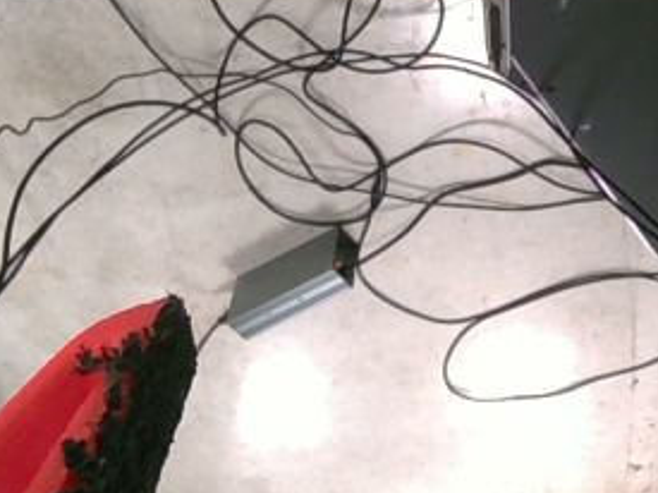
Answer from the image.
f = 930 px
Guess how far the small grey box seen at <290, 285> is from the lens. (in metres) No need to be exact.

1.43 metres

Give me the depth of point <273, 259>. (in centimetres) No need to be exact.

148 centimetres

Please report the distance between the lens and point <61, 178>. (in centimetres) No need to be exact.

142 centimetres

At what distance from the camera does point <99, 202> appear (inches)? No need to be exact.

57 inches

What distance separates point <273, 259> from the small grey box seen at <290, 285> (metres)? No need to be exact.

0.07 metres

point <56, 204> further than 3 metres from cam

no

